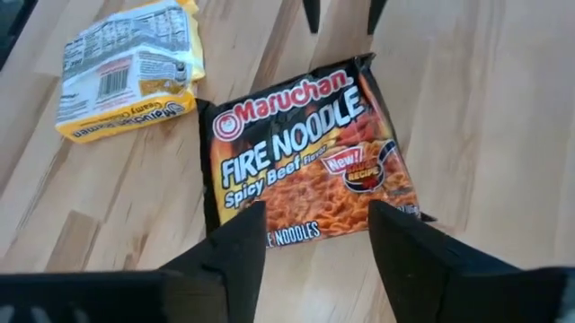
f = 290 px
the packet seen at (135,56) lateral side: Left.
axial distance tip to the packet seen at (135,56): 6.2 in.
